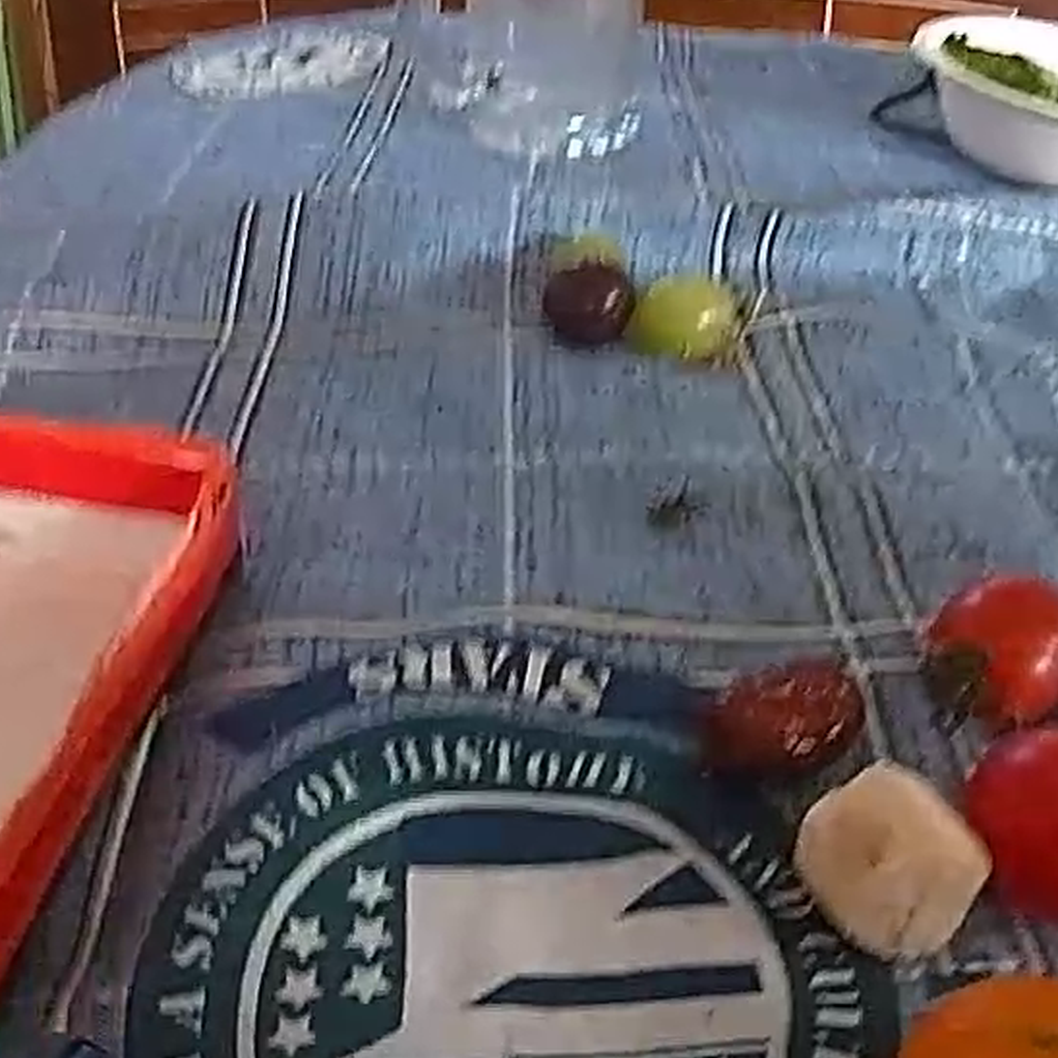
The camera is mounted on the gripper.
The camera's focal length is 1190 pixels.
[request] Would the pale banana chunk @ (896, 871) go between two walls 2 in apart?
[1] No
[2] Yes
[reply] 2
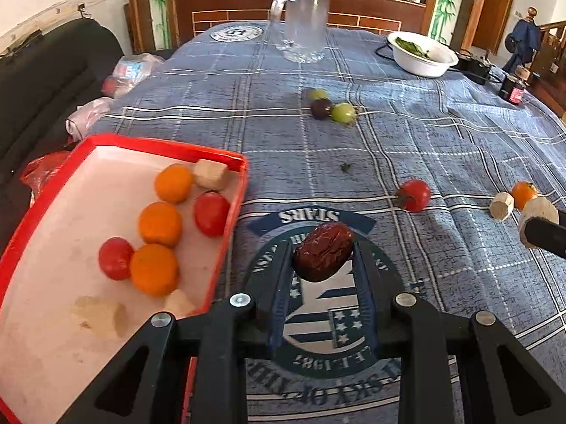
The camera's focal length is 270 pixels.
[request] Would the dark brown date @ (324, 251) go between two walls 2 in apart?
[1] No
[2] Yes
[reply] 2
